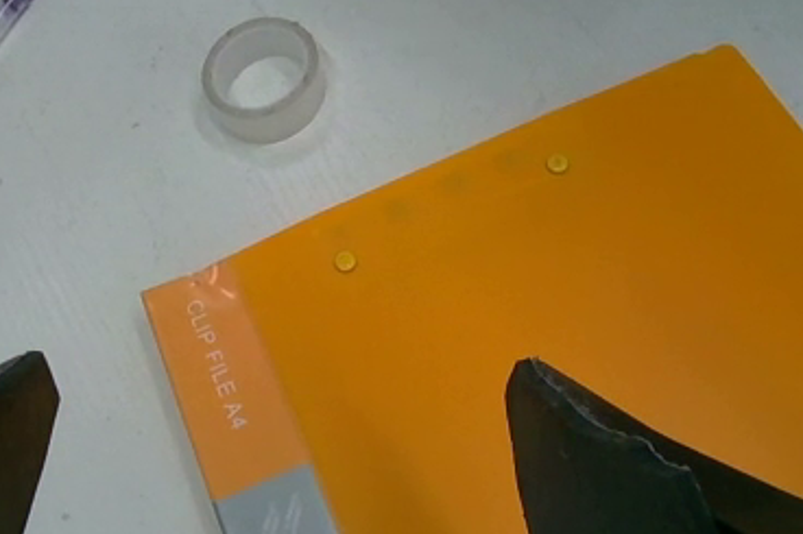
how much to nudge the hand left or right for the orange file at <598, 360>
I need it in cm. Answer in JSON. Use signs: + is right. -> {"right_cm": 10.1}
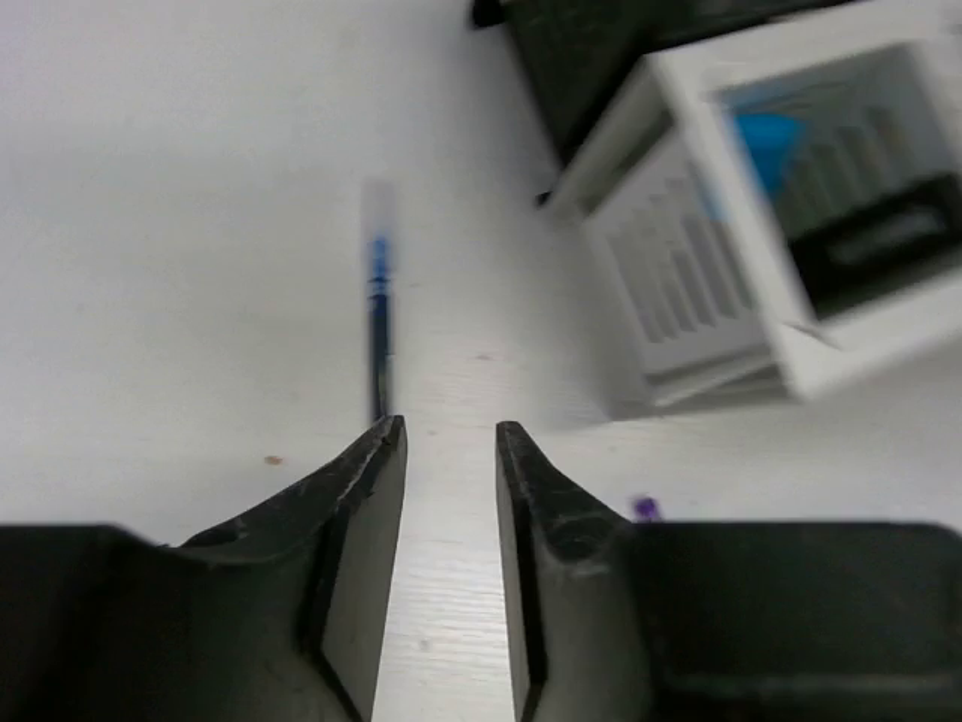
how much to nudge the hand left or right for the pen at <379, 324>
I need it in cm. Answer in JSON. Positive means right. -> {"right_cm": -3.9}
